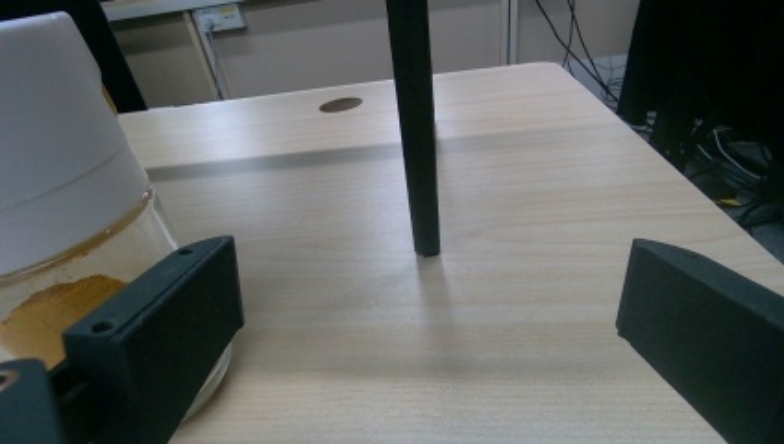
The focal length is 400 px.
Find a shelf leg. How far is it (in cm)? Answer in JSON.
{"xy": [413, 130], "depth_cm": 13.8}
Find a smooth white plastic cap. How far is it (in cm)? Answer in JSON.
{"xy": [56, 148], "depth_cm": 9.0}
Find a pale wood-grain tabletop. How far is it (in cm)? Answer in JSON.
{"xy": [518, 167], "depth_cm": 23.8}
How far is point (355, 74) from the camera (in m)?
1.607
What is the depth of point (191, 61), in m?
1.588
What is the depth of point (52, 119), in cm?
8.9
